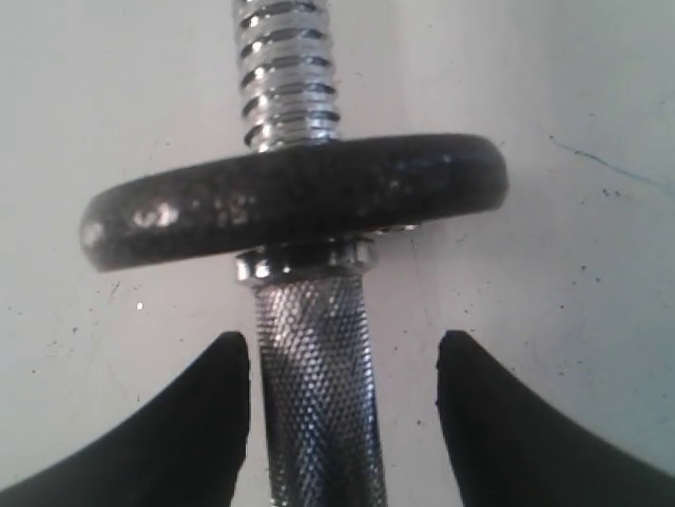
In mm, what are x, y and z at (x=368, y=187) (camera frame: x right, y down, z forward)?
(5, -7, 84)

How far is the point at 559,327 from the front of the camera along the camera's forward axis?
0.520ft

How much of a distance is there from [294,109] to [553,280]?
0.099 metres

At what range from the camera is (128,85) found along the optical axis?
0.592 feet

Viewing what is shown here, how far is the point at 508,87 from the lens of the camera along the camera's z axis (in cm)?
16.9

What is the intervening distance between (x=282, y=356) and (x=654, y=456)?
12.0 cm

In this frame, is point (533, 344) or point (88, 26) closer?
point (533, 344)

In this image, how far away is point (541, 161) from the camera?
165 mm

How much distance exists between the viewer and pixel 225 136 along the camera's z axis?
6.91 inches

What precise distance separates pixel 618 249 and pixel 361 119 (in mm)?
89

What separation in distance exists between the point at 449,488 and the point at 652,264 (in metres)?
0.091

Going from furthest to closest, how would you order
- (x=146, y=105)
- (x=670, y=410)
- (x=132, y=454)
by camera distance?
1. (x=146, y=105)
2. (x=670, y=410)
3. (x=132, y=454)

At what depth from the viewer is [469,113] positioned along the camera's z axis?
16.8 cm

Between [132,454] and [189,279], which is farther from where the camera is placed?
[189,279]

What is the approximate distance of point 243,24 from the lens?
0.121m

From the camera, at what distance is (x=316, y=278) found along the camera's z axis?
105 mm

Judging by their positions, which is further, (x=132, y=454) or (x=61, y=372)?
(x=61, y=372)

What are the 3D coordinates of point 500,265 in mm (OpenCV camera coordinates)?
(51, 11, 162)

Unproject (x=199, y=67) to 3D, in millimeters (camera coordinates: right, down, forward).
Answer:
(-47, -56, 180)

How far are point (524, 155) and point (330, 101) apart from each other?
0.260 ft

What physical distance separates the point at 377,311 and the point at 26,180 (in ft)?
0.410

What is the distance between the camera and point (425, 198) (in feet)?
0.287

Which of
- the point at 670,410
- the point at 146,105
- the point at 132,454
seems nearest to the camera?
the point at 132,454
